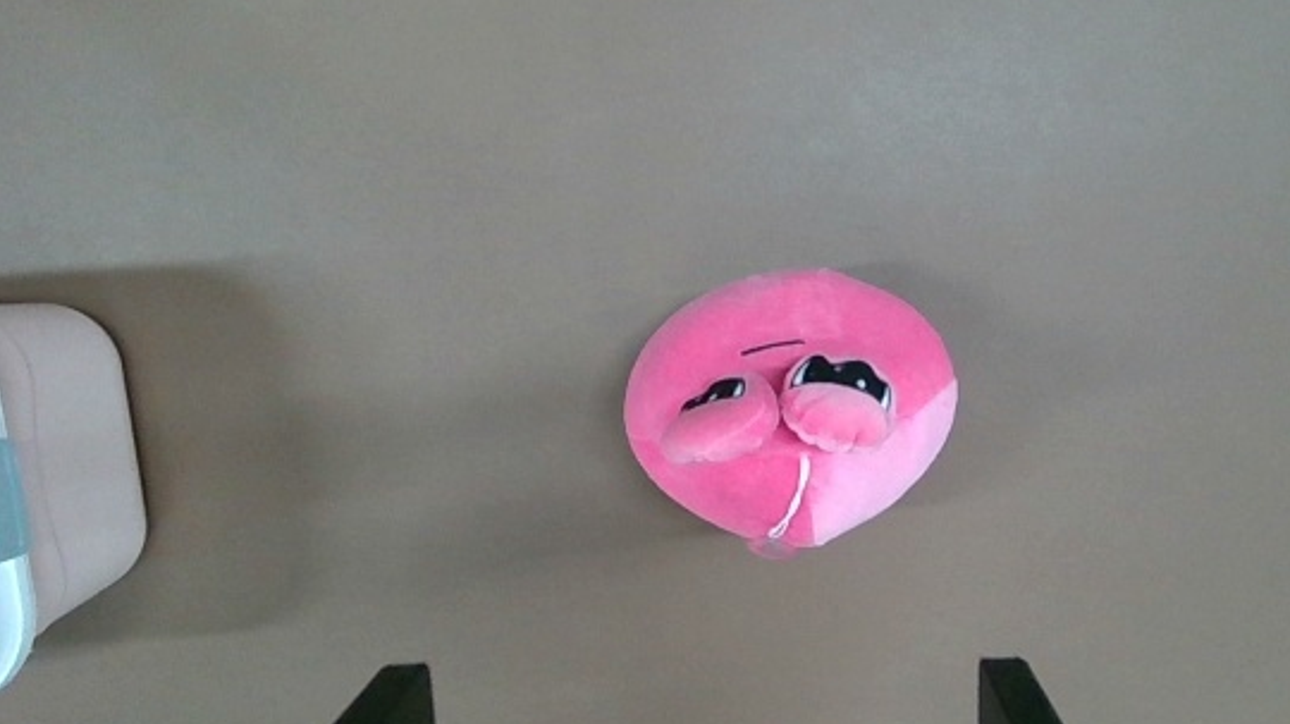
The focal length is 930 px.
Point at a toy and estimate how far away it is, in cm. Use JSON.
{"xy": [791, 397], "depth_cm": 43.7}
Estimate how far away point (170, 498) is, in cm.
63.6
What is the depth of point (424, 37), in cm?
59.0
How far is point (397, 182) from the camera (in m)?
0.602
